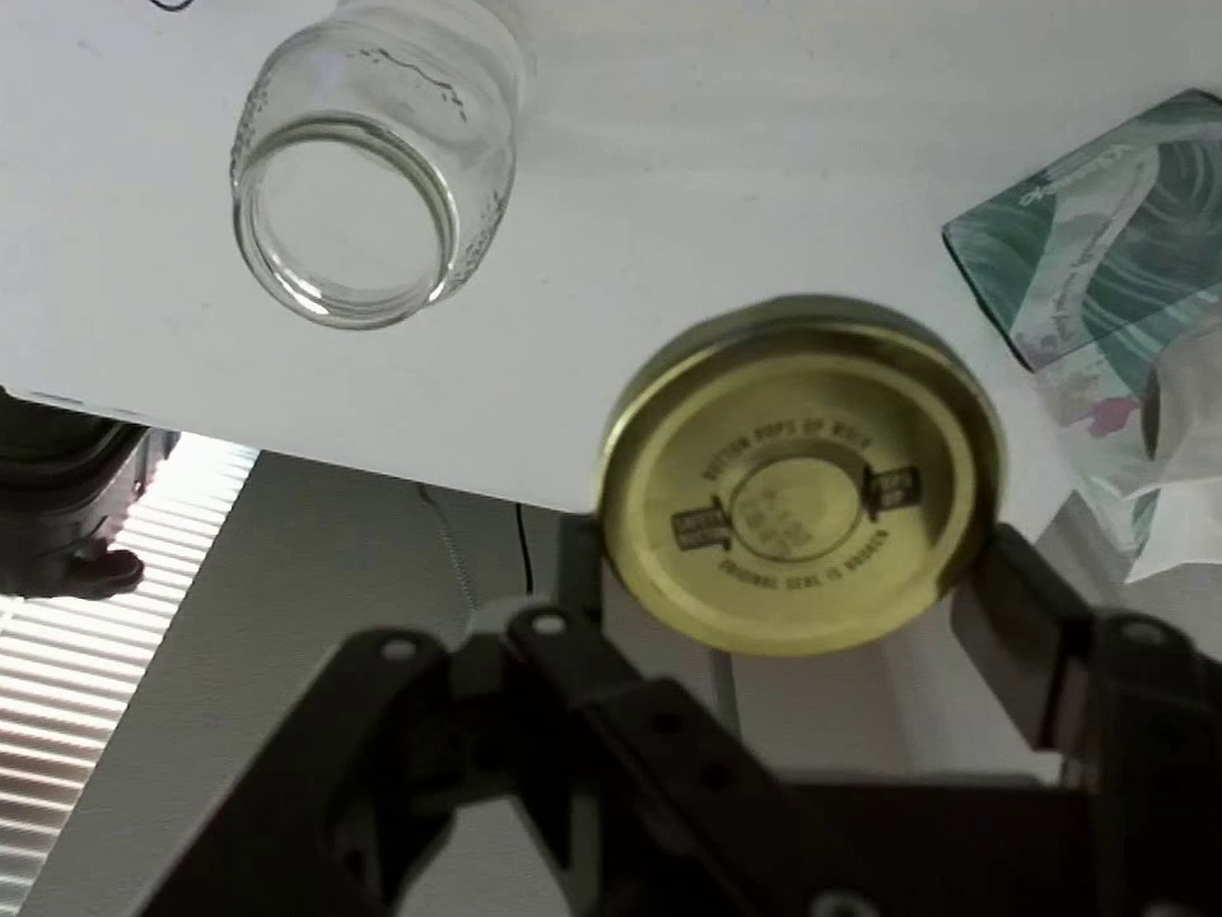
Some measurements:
Give your best guess for how wide the lid at x=798, y=484 is. Answer in millimetres. Format: JSON
=> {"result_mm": 63}
